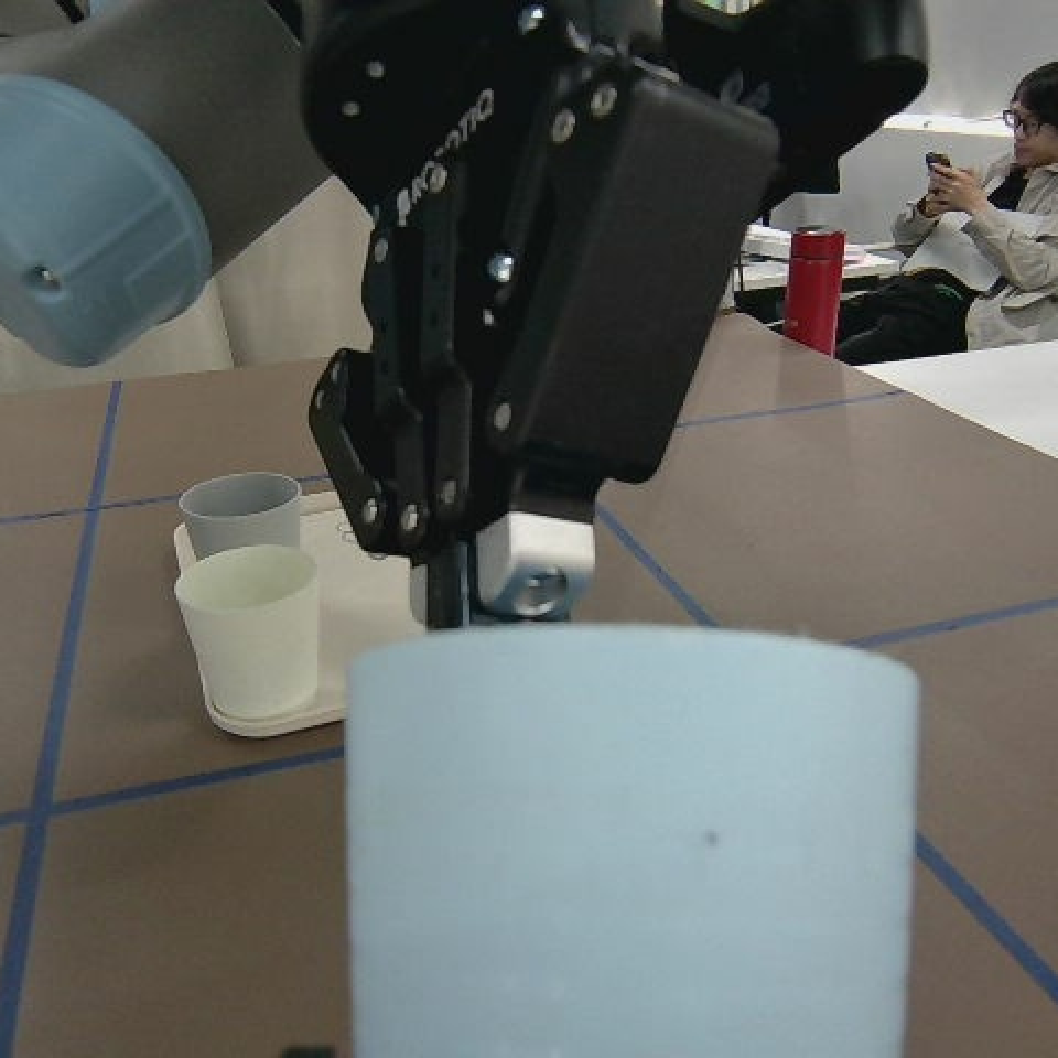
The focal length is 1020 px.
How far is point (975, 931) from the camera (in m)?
0.422
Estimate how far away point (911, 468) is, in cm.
86.9
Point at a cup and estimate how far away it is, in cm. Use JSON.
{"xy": [633, 838], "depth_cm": 11.5}
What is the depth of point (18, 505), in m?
0.883
